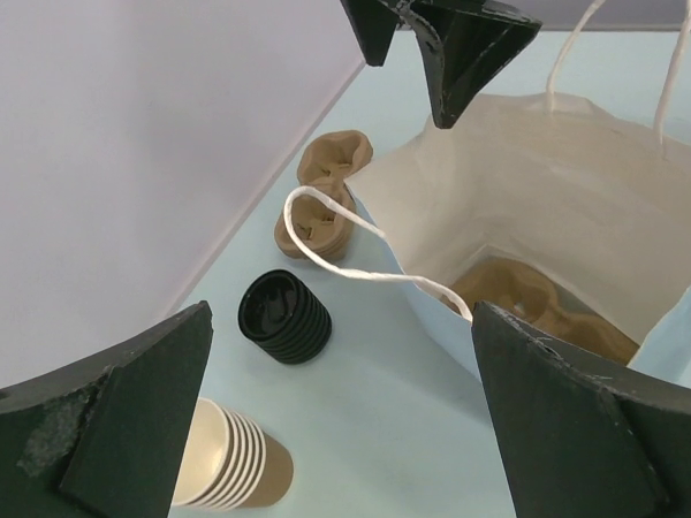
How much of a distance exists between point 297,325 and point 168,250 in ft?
0.98

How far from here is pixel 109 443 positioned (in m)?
0.09

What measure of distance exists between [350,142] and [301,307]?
287 mm

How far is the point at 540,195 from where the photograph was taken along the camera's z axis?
375 millimetres

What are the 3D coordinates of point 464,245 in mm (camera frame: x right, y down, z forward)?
(126, -14, 476)

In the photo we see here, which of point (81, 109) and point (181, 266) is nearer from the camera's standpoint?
point (81, 109)

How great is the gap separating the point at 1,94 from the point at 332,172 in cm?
41.3

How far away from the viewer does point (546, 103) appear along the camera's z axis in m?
0.30

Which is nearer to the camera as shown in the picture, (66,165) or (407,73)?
(66,165)

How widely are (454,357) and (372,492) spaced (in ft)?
0.53

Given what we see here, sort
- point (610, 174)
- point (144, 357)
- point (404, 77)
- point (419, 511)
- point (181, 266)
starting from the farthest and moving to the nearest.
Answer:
point (404, 77), point (181, 266), point (419, 511), point (610, 174), point (144, 357)

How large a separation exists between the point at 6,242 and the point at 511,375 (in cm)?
60.3

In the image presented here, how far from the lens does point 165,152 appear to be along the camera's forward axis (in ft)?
2.10

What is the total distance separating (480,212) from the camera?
44.4 cm

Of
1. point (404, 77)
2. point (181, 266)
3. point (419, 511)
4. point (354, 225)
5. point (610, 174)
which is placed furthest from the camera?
point (404, 77)

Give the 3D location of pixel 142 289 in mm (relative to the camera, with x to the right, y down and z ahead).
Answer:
(-305, 46, 673)

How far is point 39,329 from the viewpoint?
0.58 metres

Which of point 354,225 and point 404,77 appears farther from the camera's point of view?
point 404,77

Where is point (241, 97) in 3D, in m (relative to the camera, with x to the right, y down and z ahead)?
(-0.165, -0.256, 0.709)

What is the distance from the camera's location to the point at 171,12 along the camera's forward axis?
1.936ft

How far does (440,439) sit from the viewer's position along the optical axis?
0.45 meters

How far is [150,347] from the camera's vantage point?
103 mm

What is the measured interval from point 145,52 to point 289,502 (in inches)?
22.63
